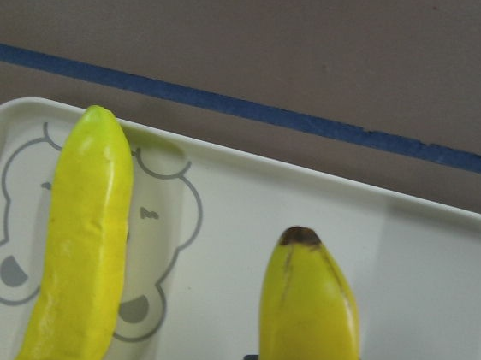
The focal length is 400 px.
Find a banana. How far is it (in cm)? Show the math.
Position in the image: (309, 321)
Endpoints: (261, 297), (353, 297)
Apparent size = 353 − 261 = 92 px
Physical size ≈ 3.1 cm
Distance from the camera = focal length × physical size / apparent size = 400 × 3.1 / 92 = 13.5 cm
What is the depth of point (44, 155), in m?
0.220
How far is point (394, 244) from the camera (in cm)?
20.6
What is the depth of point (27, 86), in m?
0.228
